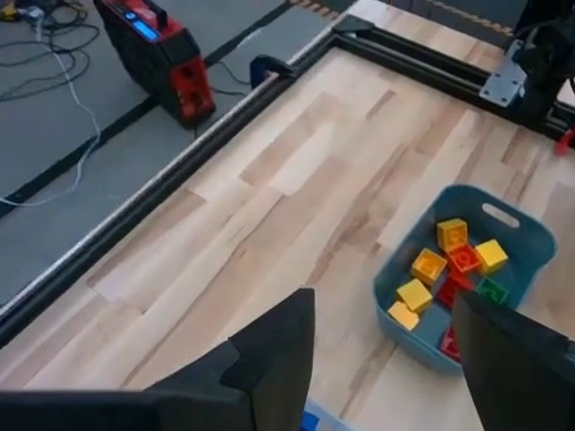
Q: To centre the teal tray at (495, 220) by extending the frame, which side should I extend, left or right?
A: right
Q: Should someone who says the wooden block at (490, 252) appears right of the gripper in the wrist camera view be corrected?
A: no
Q: If the yellow block at (414, 294) were pushed to the left in the image, would it end up nearer the photo's centre?
A: yes
